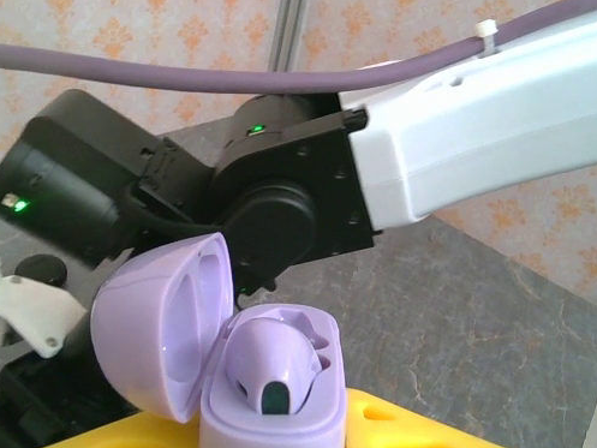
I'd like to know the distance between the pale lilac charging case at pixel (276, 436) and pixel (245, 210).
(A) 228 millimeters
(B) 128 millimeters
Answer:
(B) 128 millimeters
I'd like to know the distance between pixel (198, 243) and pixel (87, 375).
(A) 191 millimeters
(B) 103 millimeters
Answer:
(A) 191 millimeters
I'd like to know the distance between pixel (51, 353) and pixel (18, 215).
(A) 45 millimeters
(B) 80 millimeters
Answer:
(B) 80 millimeters
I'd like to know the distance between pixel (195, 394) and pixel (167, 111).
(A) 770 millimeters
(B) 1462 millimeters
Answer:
(A) 770 millimeters
